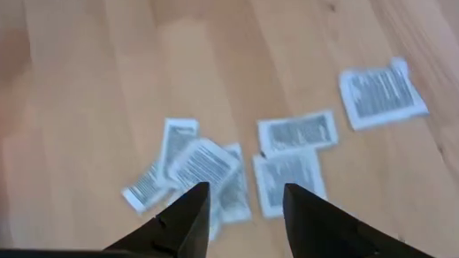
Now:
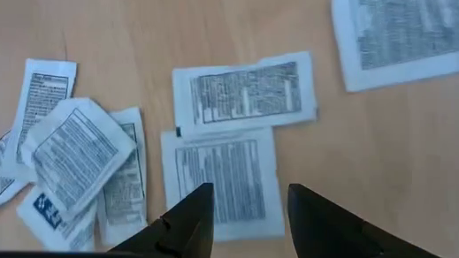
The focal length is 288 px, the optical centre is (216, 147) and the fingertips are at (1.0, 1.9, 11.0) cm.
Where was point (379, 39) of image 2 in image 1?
[366, 103]
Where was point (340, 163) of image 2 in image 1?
[354, 168]
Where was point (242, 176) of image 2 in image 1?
[302, 177]
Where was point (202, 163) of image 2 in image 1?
[278, 171]
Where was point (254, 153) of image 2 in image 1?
[307, 164]
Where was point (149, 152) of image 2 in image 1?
[247, 167]
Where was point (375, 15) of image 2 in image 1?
[362, 91]
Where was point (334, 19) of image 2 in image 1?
[342, 94]
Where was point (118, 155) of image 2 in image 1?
[230, 168]
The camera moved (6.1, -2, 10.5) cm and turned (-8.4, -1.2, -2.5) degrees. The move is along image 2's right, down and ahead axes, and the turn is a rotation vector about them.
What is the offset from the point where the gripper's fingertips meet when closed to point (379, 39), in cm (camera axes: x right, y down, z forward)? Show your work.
Same point in image 1: (366, 103)
Lens distortion: small
With the camera's turn undone = (366, 103) rotated by (8.4, 1.2, 2.5) degrees = (382, 65)
Parallax in y = 65 - 39 = 26 px
Pixels from centre = 65 - 147 = -82 px
Depth = (focal length × move down - pixels from centre × move ahead) / parallax = (288 × (-2) - (-82) × 10.5) / 26 = (-576 - (-861)) / 26 = 285 / 26 = 11.0 cm
Right of the camera = (x - centre x) × depth / focal length = (379 - 216) × 11.0 / 288 = 6.2 cm
Down from the camera = (y - centre y) × depth / focal length = (39 - 147) × 11.0 / 288 = -4.1 cm
Offset = (right, down, depth) - fingertips = (6.2, -4.1, 11.0) - (1.0, 1.9, 11.0) = (5.2, -6.0, 0.0) cm
Between the fingers? no
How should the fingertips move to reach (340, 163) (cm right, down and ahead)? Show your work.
Same point in image 1: (354, 168)
Lens distortion: small, but the shift is too small to rely on once the turn is undone
Depth ≈ 11.2 cm
Right of the camera = (x - centre x) × depth / focal length = (340 - 216) × 11.2 / 288 = 4.8 cm
Down from the camera = (y - centre y) × depth / focal length = (163 - 147) × 11.2 / 288 = 0.6 cm
Offset = (right, down, depth) - fingertips = (4.8, 0.6, 11.2) - (1.0, 1.9, 11.0) = (3.8, -1.3, 0.2) cm
Between the fingers? maybe
